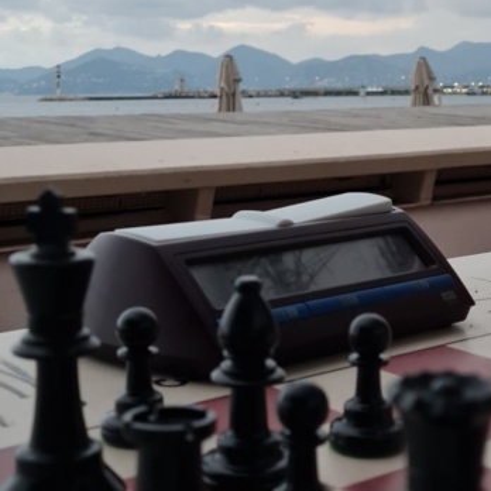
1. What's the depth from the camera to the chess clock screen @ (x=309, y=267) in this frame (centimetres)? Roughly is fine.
68 cm or so.
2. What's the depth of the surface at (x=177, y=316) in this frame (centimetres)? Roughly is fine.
63 cm or so.
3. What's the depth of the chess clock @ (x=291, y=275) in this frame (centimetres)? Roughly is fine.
67 cm or so.
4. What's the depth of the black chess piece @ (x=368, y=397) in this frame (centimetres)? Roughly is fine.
57 cm or so.
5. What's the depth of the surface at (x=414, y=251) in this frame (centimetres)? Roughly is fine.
72 cm or so.
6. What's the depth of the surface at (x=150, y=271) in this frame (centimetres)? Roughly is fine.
64 cm or so.
